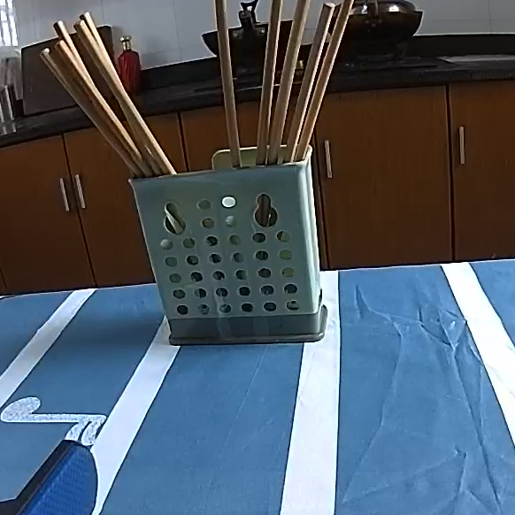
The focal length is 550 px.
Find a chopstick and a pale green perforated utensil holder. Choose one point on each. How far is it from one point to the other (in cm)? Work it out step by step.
Chopstick: pixel (283, 95), depth ~ 33.4 cm
Pale green perforated utensil holder: pixel (234, 255), depth ~ 40.4 cm
Offset in the image plane ~ 10.7 cm
Depth offset = 40.4 - 33.4 = 7.0 cm
Straight-line distance = sqrt(offset in the image plane**2 + depth offset**2) = sqrt(10.7**2 + 7.0**2) = 12.8 cm
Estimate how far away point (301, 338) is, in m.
0.43
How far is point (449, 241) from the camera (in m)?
1.61
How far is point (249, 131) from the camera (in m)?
1.48
